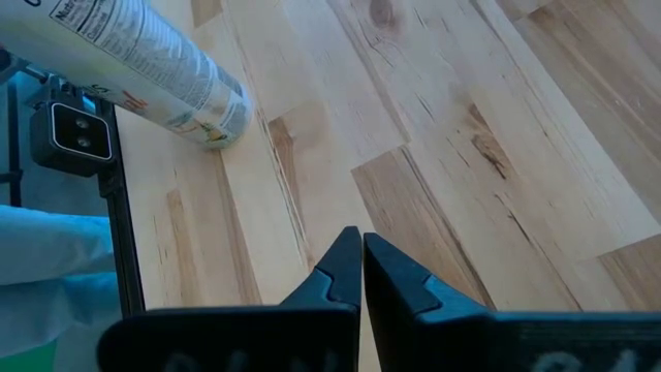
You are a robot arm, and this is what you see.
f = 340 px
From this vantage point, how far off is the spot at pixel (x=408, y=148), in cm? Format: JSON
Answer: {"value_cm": 21.5}
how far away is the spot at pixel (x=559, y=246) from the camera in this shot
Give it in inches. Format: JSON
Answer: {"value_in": 6.9}
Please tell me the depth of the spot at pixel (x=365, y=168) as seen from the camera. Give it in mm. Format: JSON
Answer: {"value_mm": 221}
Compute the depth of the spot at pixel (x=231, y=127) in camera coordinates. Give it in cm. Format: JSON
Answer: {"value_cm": 24.9}
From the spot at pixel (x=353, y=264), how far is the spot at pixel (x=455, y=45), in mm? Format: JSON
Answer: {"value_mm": 195}
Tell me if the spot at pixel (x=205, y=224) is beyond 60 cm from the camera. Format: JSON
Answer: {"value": false}
